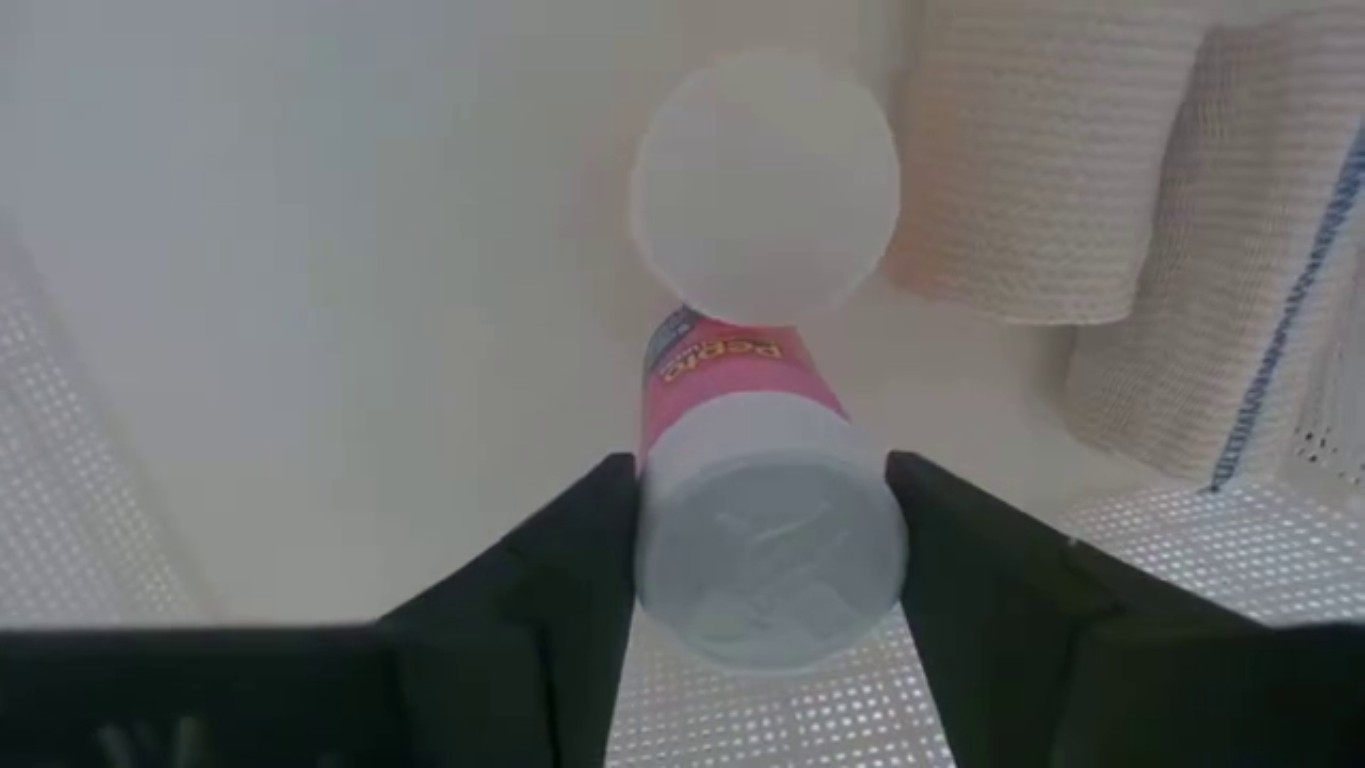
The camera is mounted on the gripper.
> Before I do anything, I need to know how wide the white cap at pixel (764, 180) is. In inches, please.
1.6 inches
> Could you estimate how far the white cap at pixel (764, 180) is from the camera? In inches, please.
4.0 inches
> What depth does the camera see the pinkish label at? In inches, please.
4.3 inches
